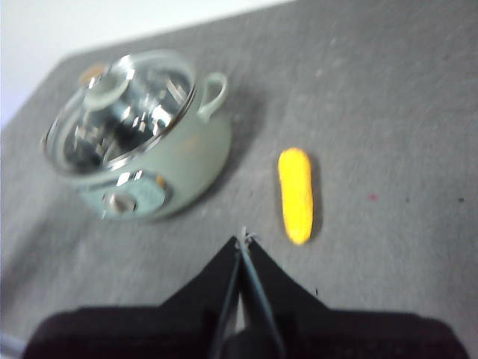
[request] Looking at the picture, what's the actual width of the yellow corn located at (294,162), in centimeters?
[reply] Around 3.6 cm across.
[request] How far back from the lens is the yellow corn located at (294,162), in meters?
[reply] About 0.427 m.
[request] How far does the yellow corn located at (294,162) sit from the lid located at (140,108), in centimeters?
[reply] ~28.7 cm
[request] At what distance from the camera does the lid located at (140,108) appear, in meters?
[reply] 0.559 m, roughly.
